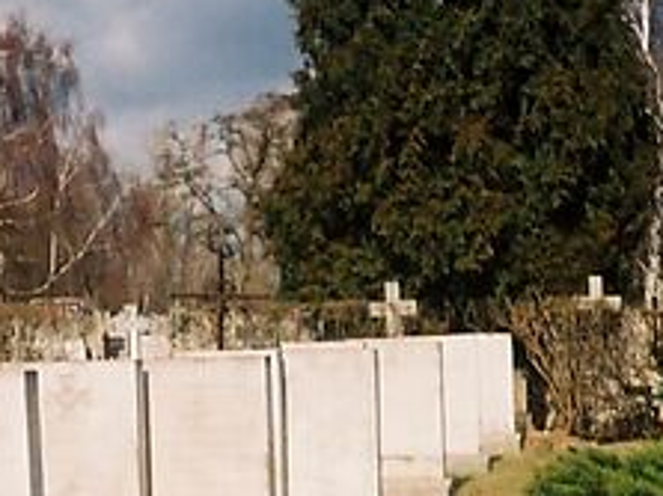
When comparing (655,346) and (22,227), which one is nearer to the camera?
(655,346)

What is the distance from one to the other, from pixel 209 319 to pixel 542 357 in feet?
15.8

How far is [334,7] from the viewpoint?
68.3 feet

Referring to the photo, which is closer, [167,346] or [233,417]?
[233,417]

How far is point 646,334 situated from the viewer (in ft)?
58.5

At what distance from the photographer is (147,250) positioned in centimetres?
3596

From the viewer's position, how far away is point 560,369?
18273mm

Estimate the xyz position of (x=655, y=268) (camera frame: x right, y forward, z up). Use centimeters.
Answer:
(535, 2134, -35)

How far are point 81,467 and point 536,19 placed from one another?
48.1 ft

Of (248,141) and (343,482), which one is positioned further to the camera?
(248,141)

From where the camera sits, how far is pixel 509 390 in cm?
1658

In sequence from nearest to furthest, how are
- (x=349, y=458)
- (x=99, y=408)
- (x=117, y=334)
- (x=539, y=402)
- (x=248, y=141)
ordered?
(x=99, y=408), (x=349, y=458), (x=117, y=334), (x=539, y=402), (x=248, y=141)

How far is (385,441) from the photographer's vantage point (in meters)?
12.2

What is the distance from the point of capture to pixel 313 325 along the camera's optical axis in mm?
18682

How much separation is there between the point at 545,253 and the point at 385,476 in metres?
8.48

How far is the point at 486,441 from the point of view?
15385 mm

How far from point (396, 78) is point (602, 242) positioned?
400cm

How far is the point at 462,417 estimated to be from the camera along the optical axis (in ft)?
47.0

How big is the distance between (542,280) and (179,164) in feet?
63.3

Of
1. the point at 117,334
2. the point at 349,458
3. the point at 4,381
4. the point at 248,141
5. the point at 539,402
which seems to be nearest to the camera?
the point at 4,381

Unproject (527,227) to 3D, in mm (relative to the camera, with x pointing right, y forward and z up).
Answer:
(2987, 19750, 309)

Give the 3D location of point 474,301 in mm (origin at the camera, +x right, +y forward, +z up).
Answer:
(2204, 19973, -830)

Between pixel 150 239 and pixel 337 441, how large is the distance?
26978mm
